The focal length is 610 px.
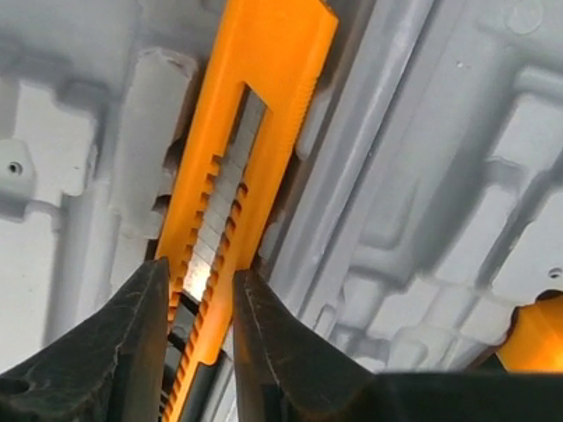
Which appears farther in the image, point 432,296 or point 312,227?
point 432,296

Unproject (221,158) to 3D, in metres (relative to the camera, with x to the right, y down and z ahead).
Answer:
(-0.014, -0.012, 0.139)

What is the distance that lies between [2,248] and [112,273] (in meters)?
0.030

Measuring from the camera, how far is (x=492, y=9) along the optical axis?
14.1 centimetres

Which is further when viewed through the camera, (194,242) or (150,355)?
(194,242)

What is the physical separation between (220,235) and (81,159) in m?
0.039

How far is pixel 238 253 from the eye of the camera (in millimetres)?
148

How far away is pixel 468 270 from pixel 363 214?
1.32 inches

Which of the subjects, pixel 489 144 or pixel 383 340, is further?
pixel 383 340

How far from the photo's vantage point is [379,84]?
12.9cm

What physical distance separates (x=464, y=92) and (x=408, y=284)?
53mm

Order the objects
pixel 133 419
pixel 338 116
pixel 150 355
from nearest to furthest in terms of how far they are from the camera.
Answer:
pixel 133 419 → pixel 150 355 → pixel 338 116

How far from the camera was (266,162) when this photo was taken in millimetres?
137

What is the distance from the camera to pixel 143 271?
13.5 centimetres

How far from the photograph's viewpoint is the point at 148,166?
0.142 metres

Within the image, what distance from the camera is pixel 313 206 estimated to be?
14.2cm

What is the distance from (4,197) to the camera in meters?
0.151

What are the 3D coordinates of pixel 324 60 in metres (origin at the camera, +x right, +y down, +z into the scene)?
(0.009, -0.031, 0.127)

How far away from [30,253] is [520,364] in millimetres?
135

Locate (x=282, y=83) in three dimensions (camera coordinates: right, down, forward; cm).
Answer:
(0.0, -2.7, 12.8)

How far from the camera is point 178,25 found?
0.138 m

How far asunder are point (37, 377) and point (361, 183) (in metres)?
0.087

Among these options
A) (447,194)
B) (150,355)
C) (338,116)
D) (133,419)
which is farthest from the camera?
(447,194)
